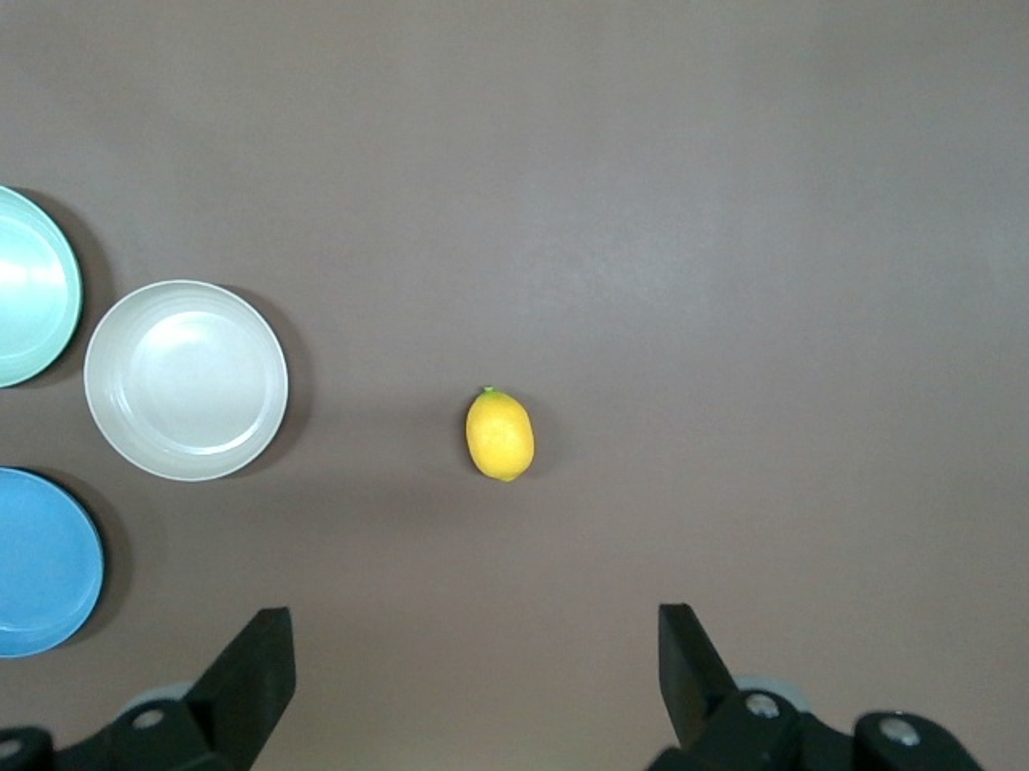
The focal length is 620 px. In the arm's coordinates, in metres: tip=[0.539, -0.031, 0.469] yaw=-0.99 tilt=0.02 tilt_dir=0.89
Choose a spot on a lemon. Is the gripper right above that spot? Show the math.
Lemon: at (499, 434)
Where the gripper would land: (505, 407)
Error right in the image ≈ -0.005 m
Error up in the image ≈ -0.024 m
Image right, in the arm's axes = (cos(yaw), sin(yaw)) = (cos(-0.99), sin(-0.99)) = (0.549, -0.836)
Image up, in the arm's axes = (-sin(yaw), cos(yaw)) = (0.836, 0.549)
Move = error right * image right + error up * image up = -0.005 * (0.549, -0.836) + (-0.024) * (0.836, 0.549) = (-0.023, -0.009) m
New position = tip + move = (0.539, -0.031) + (-0.023, -0.009) = (0.516, -0.040) m
Distance to move = sqrt((-0.023)^2 + (-0.009)^2) = 0.025 m
Lined up (within 0.02 m)? 0.025 >= 0.02, so no
